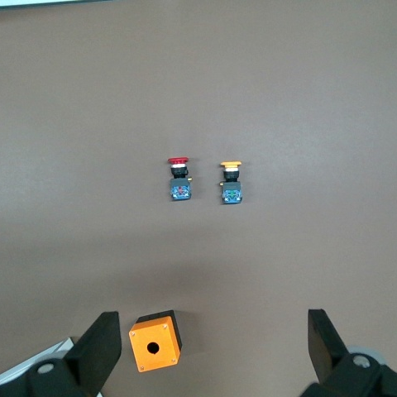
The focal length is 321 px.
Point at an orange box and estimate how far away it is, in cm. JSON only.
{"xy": [156, 340], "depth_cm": 56.6}
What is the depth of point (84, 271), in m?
0.622
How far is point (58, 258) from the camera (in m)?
0.620
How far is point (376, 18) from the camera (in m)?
0.599
